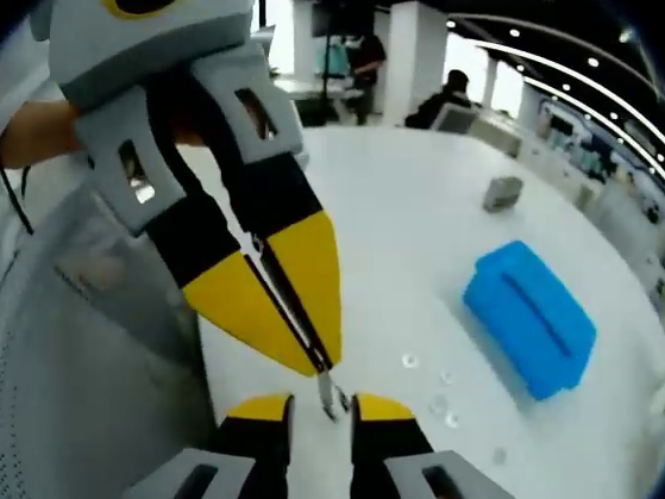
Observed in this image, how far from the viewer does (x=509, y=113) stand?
11.186 feet

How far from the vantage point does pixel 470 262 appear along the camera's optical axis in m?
0.305

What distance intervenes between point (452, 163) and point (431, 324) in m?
0.535

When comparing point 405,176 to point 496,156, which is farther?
point 496,156

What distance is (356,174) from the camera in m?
0.471

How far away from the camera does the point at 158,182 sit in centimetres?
6.1

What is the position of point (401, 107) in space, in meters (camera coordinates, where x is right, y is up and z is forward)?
(1.087, 2.220, 3.380)

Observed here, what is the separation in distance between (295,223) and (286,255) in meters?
0.010

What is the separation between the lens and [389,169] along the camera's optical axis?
1.668ft

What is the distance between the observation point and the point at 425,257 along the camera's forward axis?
0.999 feet

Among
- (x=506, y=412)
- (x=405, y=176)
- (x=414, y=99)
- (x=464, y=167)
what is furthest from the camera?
(x=414, y=99)

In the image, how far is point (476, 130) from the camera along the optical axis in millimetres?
2642

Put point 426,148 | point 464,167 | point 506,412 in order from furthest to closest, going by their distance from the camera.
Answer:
point 426,148 → point 464,167 → point 506,412

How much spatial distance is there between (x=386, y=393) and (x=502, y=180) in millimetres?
438

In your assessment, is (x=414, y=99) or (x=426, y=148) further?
(x=414, y=99)

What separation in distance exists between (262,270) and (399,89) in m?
4.045

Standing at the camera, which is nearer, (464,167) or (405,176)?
(405,176)

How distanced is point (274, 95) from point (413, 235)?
0.296 metres

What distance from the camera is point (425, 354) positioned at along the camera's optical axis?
0.673ft

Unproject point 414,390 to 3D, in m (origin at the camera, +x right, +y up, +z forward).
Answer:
(0.071, -0.116, 0.179)

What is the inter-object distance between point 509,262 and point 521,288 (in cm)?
4.0

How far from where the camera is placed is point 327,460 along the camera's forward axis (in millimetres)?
134

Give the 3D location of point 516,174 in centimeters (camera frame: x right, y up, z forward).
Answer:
(64.3, 27.5, 67.7)
